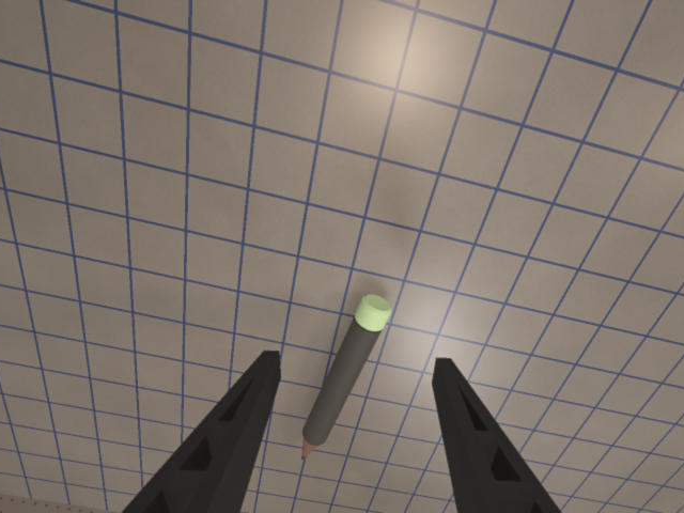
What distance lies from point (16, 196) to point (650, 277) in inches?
9.79

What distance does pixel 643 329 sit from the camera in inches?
4.97

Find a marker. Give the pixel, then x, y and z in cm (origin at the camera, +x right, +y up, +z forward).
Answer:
[345,370], at (0.2, -4.8, 13.4)

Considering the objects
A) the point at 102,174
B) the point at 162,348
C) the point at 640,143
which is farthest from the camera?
the point at 162,348

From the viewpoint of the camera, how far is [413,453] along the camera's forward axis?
0.17 m

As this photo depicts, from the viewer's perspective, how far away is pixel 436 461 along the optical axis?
16.9 centimetres

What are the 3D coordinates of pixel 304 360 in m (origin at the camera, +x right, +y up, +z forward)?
(-0.017, -0.048, 0.150)

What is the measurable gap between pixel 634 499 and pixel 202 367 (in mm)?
251

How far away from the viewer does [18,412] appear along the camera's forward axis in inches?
7.09

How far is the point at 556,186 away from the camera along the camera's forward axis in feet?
0.35

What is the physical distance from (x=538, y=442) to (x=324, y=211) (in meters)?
0.16

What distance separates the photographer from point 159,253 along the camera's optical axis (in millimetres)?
135

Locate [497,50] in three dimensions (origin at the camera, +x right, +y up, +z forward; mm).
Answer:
(49, 64, 95)

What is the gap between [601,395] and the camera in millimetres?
142

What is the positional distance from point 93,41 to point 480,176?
5.24 inches

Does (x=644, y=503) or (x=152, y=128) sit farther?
(x=644, y=503)

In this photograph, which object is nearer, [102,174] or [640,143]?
[640,143]

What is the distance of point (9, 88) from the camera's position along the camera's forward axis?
0.12 m
